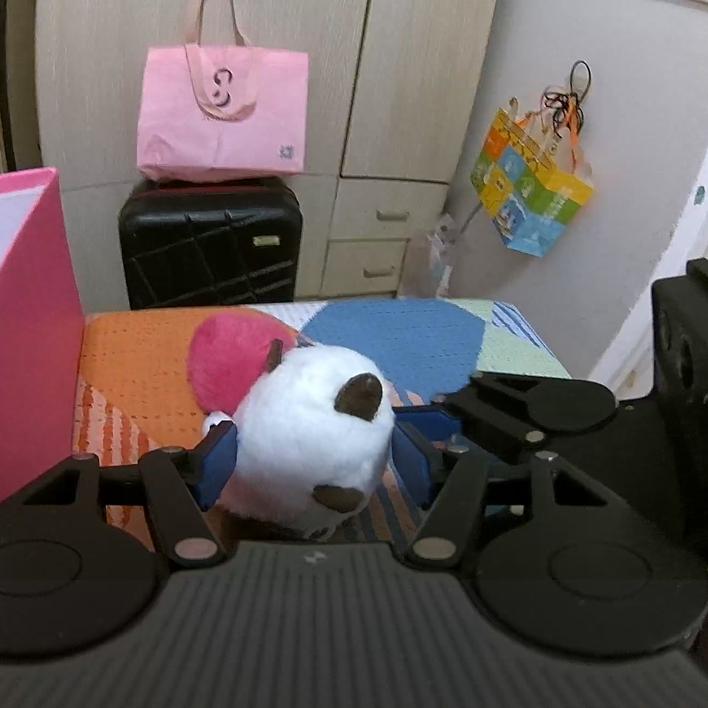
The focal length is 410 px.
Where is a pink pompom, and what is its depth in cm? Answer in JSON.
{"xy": [232, 365], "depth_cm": 20.0}
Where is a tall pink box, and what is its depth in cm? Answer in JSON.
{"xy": [7, 347], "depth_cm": 11.3}
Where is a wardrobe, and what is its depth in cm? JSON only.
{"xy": [394, 108], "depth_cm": 85.2}
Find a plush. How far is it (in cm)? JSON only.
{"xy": [313, 431], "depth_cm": 13.7}
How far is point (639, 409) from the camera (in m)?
0.122
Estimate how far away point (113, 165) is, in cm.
75.1
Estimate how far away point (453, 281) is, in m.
1.107
